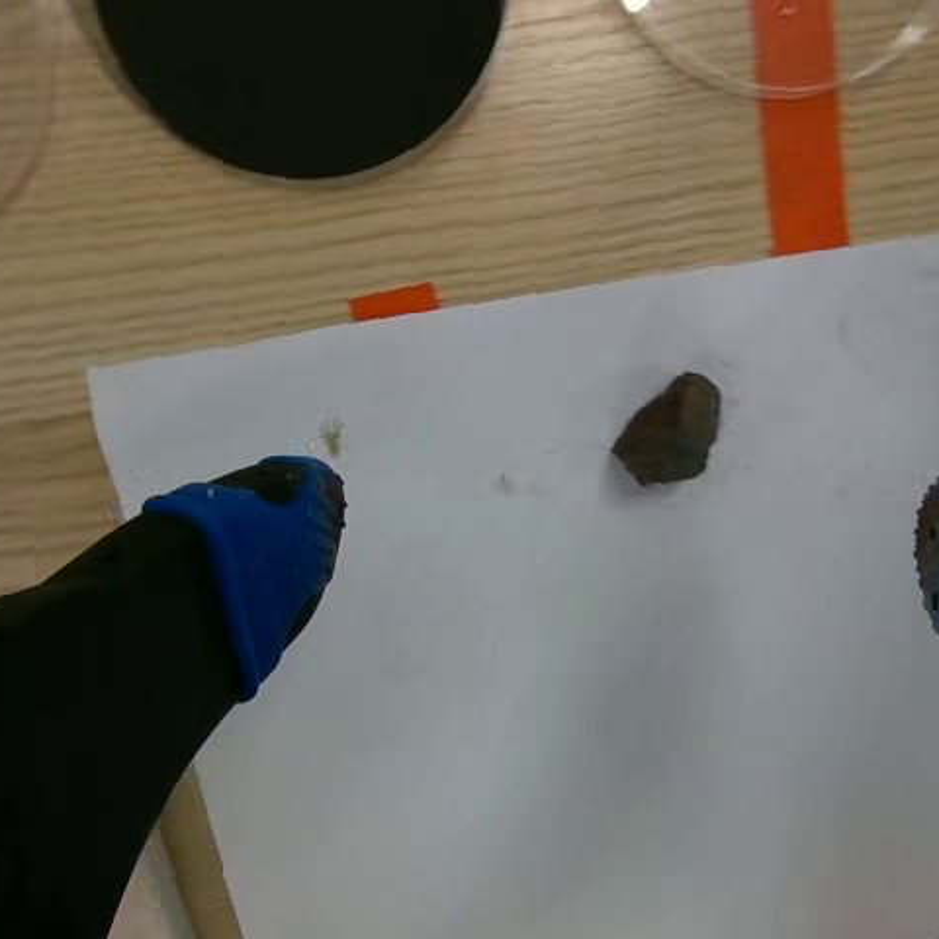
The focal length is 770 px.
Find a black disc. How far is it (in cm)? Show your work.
Location: (302, 59)
Opposite edges: (128, 90), (476, 90)
Apparent size = 476 − 128 = 348 px
Physical size ≈ 7.5 cm
Depth = focal length × physical size ÷ apparent size = 770 × 7.5 ÷ 348 = 16.6 cm
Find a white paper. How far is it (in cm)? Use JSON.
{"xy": [595, 744], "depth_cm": 21.3}
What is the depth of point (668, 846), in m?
0.223
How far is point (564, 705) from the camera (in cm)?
20.9
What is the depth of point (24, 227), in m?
0.167
